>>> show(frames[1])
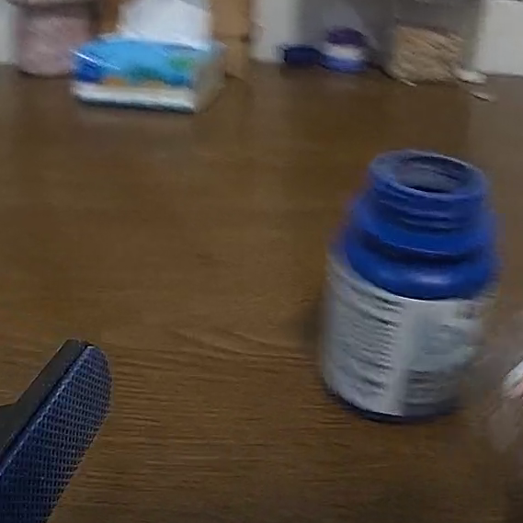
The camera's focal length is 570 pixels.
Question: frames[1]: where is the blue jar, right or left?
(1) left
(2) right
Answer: (2)

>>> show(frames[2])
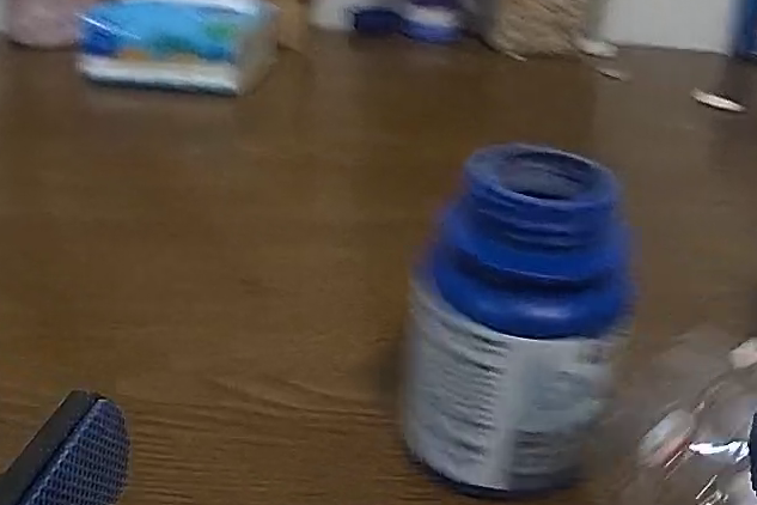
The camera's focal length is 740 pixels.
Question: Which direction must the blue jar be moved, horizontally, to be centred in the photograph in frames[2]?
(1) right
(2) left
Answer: (2)

